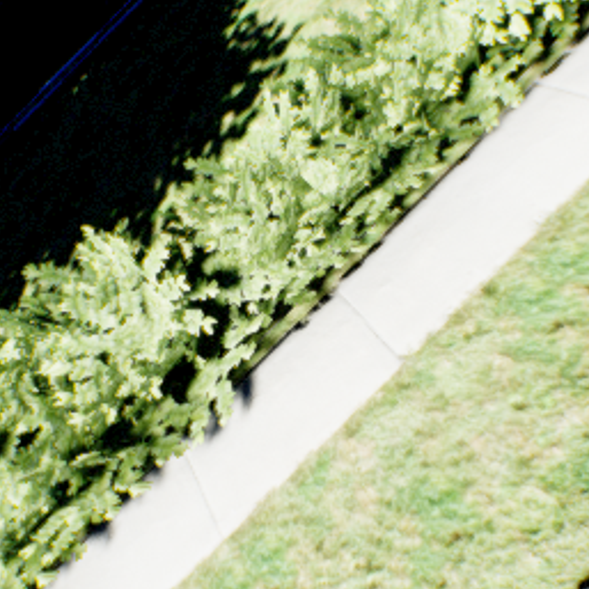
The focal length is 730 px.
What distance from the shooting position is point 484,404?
14.1ft

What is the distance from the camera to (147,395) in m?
5.76

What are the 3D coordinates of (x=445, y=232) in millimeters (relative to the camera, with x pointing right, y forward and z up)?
(1108, 5419, 436)

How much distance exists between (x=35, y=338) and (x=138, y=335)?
1125 mm

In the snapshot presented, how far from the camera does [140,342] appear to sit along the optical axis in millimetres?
5789

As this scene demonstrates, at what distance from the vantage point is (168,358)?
559 centimetres

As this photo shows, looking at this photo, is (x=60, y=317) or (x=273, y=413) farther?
(x=60, y=317)

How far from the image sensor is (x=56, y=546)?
5.62 metres

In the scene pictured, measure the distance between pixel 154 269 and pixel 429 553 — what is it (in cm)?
297

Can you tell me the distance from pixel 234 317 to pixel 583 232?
2705 mm

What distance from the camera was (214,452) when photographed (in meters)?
5.63

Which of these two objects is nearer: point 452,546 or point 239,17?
point 452,546

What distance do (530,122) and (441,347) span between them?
195 centimetres

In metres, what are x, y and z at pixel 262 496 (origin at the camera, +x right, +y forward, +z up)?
(-0.23, 5.03, -1.42)

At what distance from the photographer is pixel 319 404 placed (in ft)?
17.1

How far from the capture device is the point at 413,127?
18.1 feet

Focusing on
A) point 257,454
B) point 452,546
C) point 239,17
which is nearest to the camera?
point 452,546

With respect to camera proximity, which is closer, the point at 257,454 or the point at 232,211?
the point at 257,454

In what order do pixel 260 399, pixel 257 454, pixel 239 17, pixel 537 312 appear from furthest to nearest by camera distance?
pixel 239 17 → pixel 260 399 → pixel 257 454 → pixel 537 312

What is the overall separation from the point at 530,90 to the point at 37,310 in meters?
4.27

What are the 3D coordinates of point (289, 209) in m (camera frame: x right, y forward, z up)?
(-0.04, 5.74, 0.64)

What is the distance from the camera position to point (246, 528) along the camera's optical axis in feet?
16.2

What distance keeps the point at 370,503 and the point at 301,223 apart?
7.34 ft
